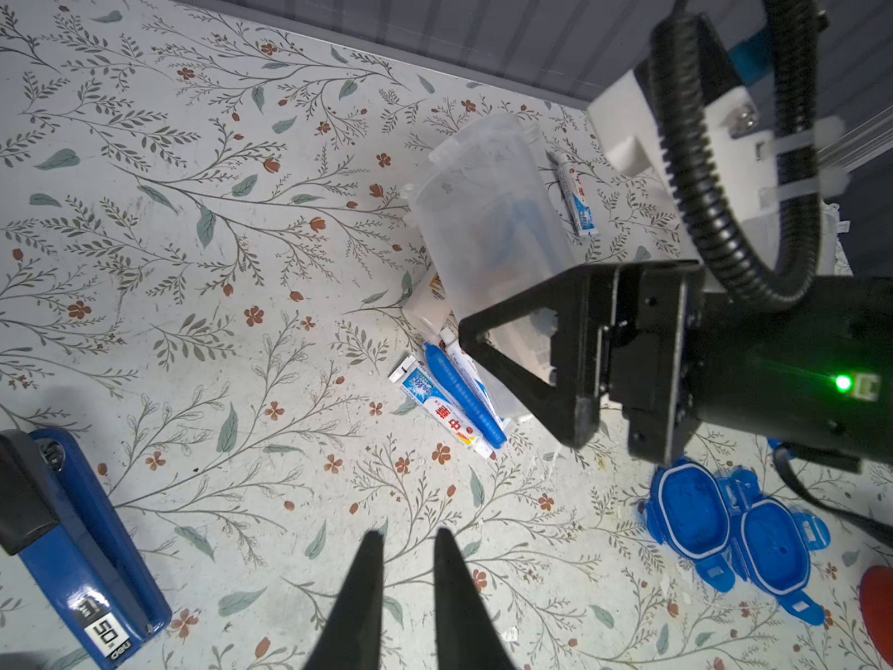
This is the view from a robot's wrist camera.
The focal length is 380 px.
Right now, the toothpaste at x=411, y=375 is 23.9 cm from the gripper tips.
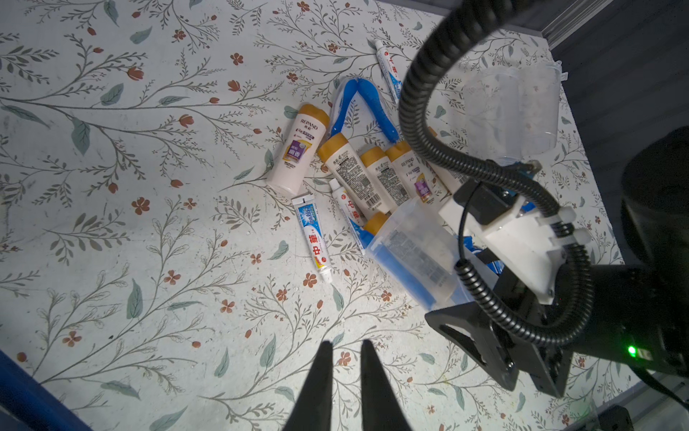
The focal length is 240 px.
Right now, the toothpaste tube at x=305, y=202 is 22.0 cm from the gripper tips.
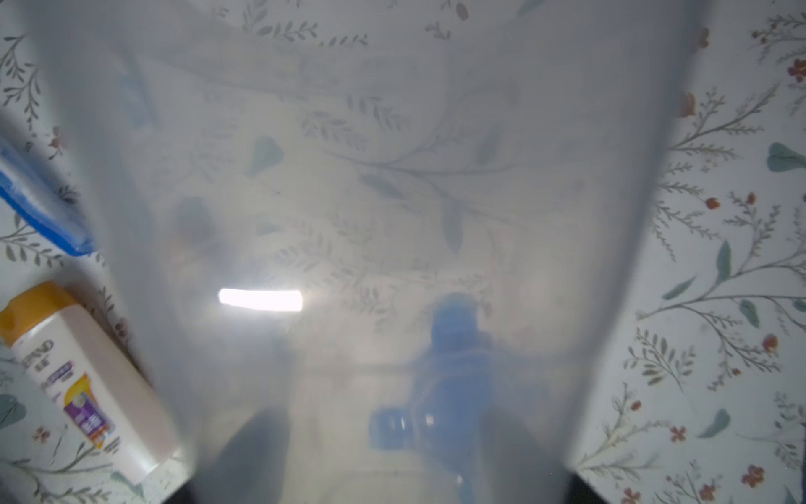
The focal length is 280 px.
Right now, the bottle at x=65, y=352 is 20.5 cm from the gripper tips.
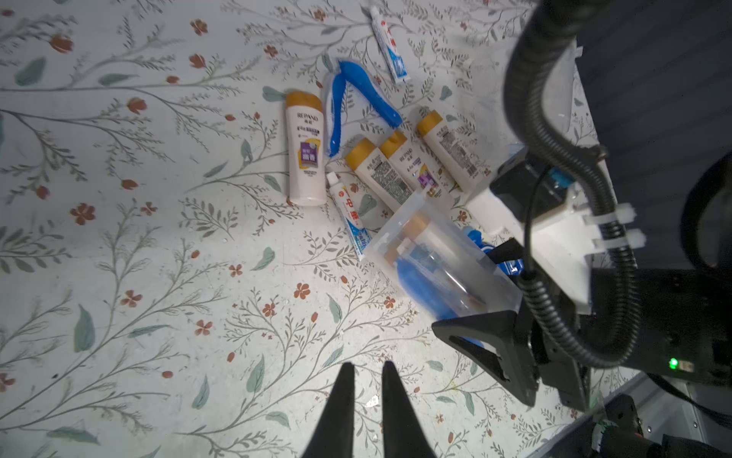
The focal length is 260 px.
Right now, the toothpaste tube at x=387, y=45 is 38.8 cm from the gripper tips.
